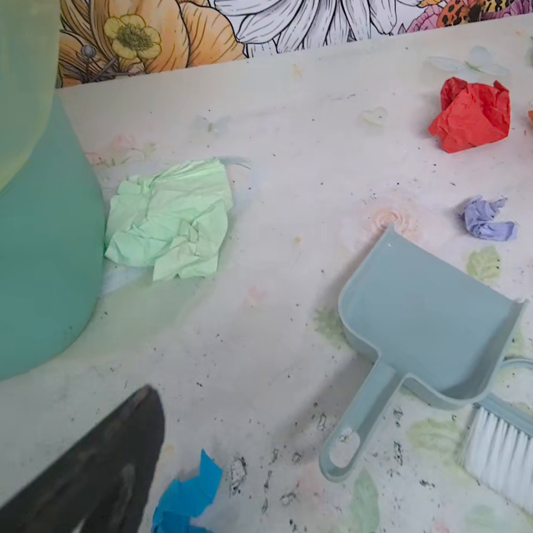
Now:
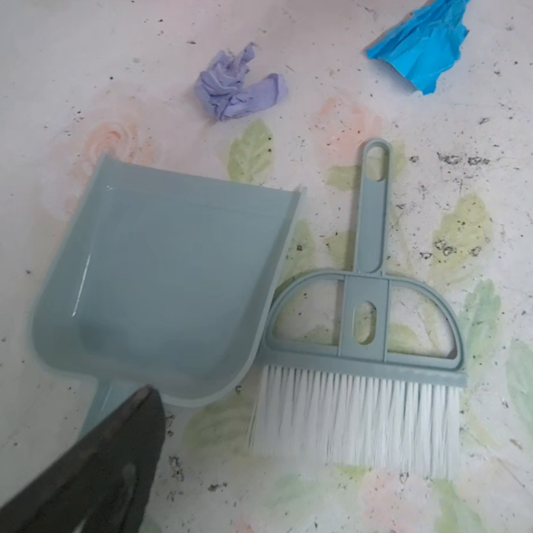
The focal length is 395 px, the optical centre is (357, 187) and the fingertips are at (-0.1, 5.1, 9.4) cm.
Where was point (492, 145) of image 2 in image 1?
out of view
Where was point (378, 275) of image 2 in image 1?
out of view
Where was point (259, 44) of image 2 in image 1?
[507, 201]
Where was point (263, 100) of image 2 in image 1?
[500, 235]
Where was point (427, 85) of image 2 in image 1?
out of view
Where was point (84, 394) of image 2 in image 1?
[340, 365]
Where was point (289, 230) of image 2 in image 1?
[514, 325]
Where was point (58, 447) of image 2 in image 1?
[316, 393]
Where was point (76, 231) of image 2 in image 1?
[367, 260]
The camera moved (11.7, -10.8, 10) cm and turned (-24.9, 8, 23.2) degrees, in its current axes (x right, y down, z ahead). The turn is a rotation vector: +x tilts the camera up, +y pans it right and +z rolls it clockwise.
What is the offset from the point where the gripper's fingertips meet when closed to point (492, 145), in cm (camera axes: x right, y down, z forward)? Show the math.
Match in image 1: out of view, so can't triangulate
Estimated depth ≈ 24.5 cm
Right of the camera ≈ 8.4 cm
Down from the camera ≈ -2.4 cm
From the fingertips = (right, down, depth) − fingertips = (8.4, -2.4, 24.5) − (-0.1, 5.1, 9.4) = (8.5, -7.5, 15.1) cm
Is that point where the fingertips would close? no
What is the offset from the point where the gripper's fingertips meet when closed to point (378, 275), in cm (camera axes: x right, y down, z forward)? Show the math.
Match in image 1: out of view, so can't triangulate
Estimated depth ≈ 21.8 cm
Right of the camera ≈ 1.2 cm
Down from the camera ≈ 4.6 cm
From the fingertips = (right, down, depth) − fingertips = (1.2, 4.6, 21.8) − (-0.1, 5.1, 9.4) = (1.3, -0.5, 12.4) cm
Is that point where the fingertips would close? no
